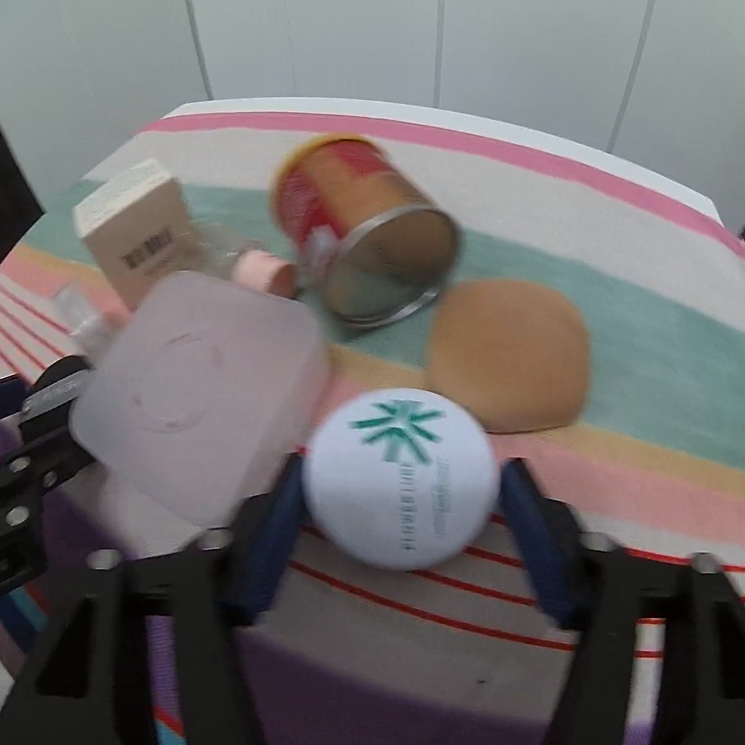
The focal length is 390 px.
Say the depth of the white round compact near (400, 478). Use cm. No need to be exact.

The camera is 11 cm from the white round compact near (400, 478).

What would you say the width of the white round compact near (400, 478) is in cm? No need to be exact.

It measures about 6 cm.

Looking at this photo, what's the depth of the tan sponge near (506, 356) in cm? No need to be exact.

13 cm.

Checking: how far is the frosted square box near (203, 395) from my camera right now in cm? No need to be exact.

It's roughly 11 cm from the lens.

